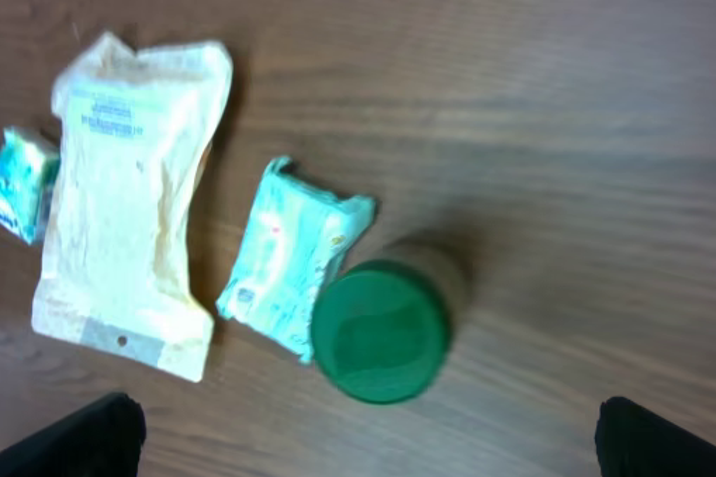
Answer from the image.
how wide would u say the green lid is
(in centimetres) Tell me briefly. I'd put it at 6.3 cm.
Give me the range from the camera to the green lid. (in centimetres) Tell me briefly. About 20.6 cm from the camera.
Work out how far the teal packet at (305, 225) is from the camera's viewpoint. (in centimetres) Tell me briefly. 26.8 cm.
